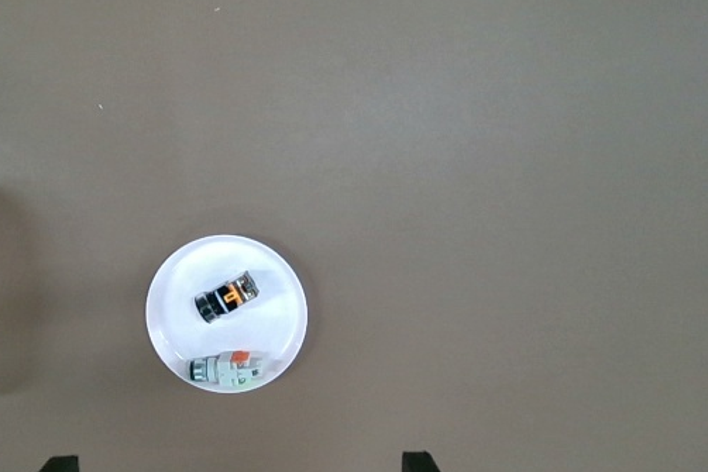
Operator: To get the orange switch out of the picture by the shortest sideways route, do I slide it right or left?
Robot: Left
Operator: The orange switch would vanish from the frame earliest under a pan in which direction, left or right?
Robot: Right
